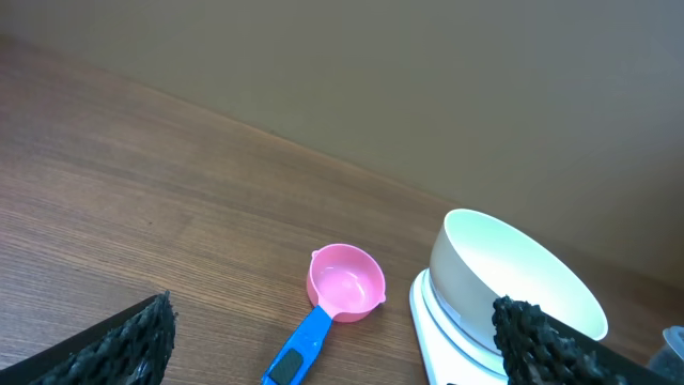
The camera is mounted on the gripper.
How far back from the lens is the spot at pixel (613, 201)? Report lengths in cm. 68.7cm
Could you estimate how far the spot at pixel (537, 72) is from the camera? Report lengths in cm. 56.0cm
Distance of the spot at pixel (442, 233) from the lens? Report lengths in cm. 32.6cm
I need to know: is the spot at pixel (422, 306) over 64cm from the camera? nope
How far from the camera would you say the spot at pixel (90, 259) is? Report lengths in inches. 10.4in
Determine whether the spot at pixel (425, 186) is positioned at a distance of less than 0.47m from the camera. nope
